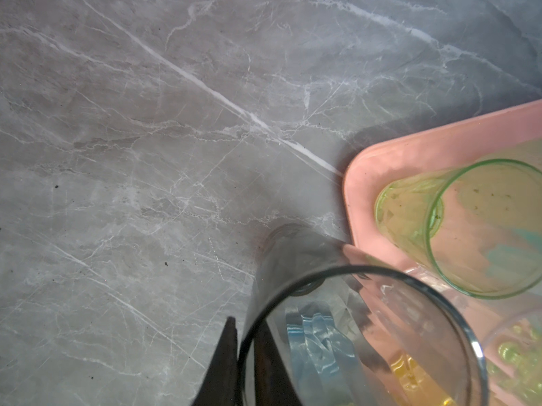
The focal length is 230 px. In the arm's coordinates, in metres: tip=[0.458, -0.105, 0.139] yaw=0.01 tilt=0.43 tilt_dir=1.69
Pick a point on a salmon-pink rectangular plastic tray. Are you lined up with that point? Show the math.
Salmon-pink rectangular plastic tray: at (453, 145)
Going straight down, the gripper lands at: (254, 252)
Error right in the picture ≈ 0.172 m
Error up in the picture ≈ 0.089 m
Picture right, in the arm's axes = (cos(yaw), sin(yaw)) = (cos(0.01), sin(0.01)) = (1.000, 0.010)
Picture up, in the arm's axes = (-sin(yaw), cos(yaw)) = (-0.010, 1.000)
Move = error right * picture right + error up * picture up = 0.172 * (1.000, 0.010) + 0.089 * (-0.010, 1.000) = (0.171, 0.091) m
New position = tip + move = (0.458, -0.105) + (0.171, 0.091) = (0.629, -0.014) m
Distance to move = sqrt(0.171^2 + 0.091^2) = 0.194 m
Lined up (within 0.02 m)? 0.194 >= 0.02, so no
